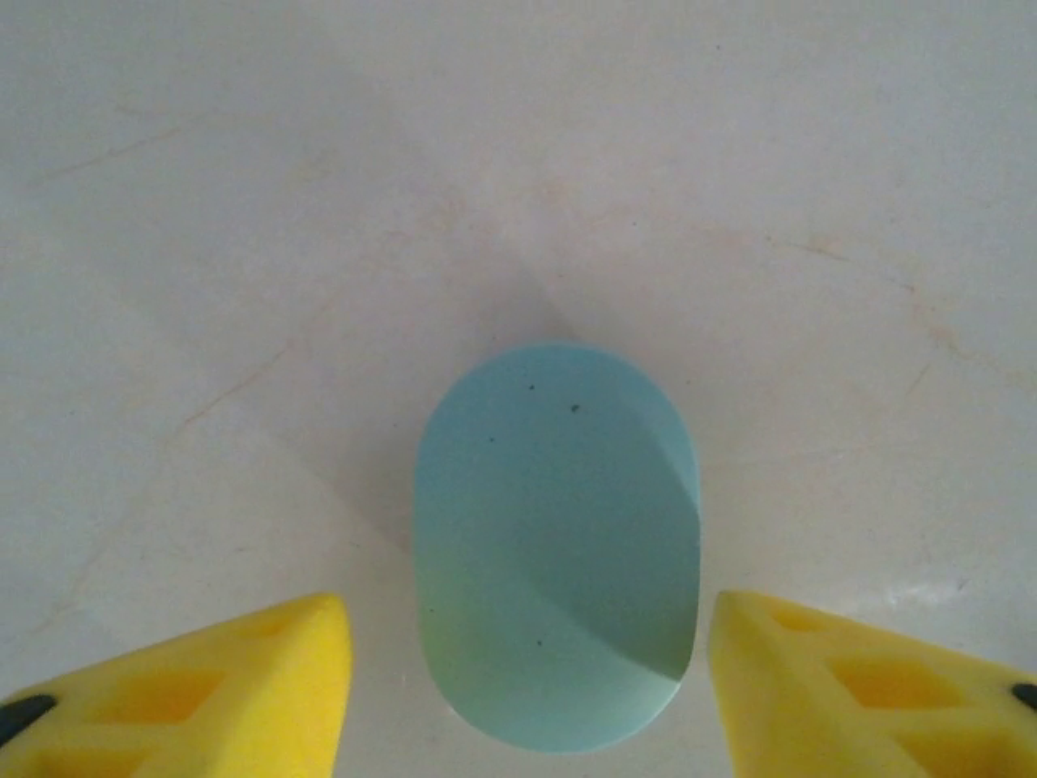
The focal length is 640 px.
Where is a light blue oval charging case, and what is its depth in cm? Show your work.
Location: (561, 568)
Edge pixels: (413, 547), (700, 547)
Size in the image = 700 - 413 = 287 px
Actual size: about 3.9 cm
Distance = focal length * actual size / size in the image = 640 * 3.9 / 287 = 8.7 cm
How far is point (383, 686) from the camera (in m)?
0.116
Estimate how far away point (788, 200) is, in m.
0.105
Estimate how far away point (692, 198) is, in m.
0.105
